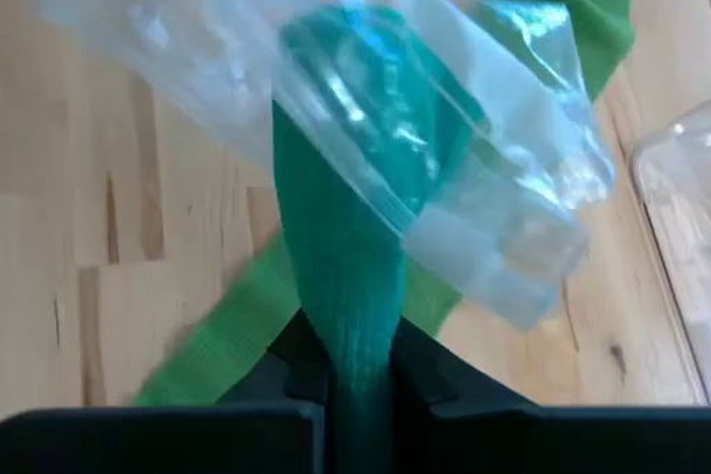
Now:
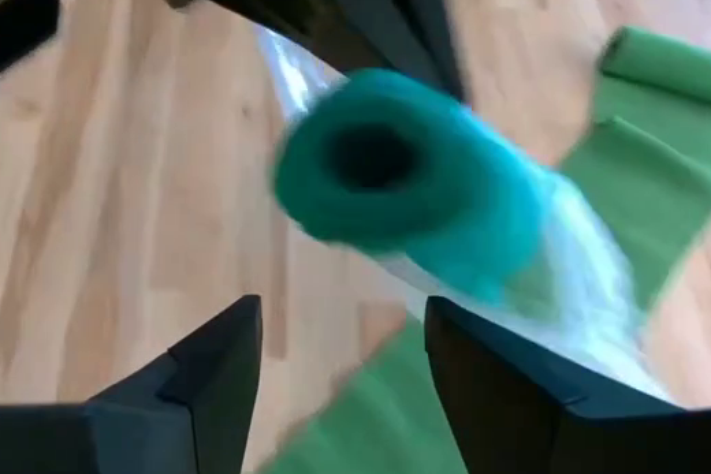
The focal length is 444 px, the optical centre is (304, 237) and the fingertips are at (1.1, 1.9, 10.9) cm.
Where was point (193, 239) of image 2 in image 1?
[29, 125]
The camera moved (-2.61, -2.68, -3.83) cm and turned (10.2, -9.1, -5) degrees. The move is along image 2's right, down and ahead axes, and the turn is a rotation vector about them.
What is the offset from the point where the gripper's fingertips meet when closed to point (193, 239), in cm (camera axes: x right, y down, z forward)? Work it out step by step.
In image 1: (29, 125)
Lens distortion: small
Corrected for the turn = (29, 125) rotated by (-10.2, 9.1, 5) degrees = (131, 194)
Disparity in x = 131 - 193 = -62 px
Pixels from centre = 131 - 304 = -173 px
Depth = (focal length * move right - pixels from centre * move ahead) / disparity = (444 * (-2.61) - (-173) * (-3.83)) / (-62) = (-1158.84 - 662.59) / (-62) = -1821.43 / (-62) = 29.4 cm
Right of the camera = (x - centre x) * depth / focal length = (193 - 304) * 29.4 / 444 = -7.3 cm
Down from the camera = (y - centre y) * depth / focal length = (239 - 237) * 29.4 / 444 = 0.1 cm
Offset = (right, down, depth) - fingertips = (-7.3, 0.1, 29.4) - (1.1, 1.9, 10.9) = (-8.4, -1.8, 18.5) cm
Between the fingers? no
